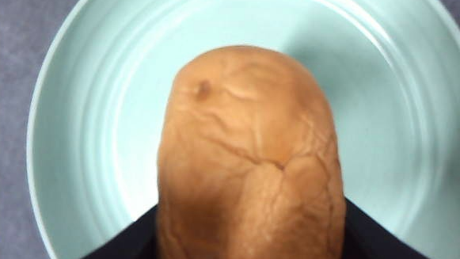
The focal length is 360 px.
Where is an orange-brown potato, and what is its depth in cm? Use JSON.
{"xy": [250, 218], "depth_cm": 7.7}
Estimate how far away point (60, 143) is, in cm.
17.6
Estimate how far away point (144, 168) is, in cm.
17.7
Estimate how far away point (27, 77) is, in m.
0.200
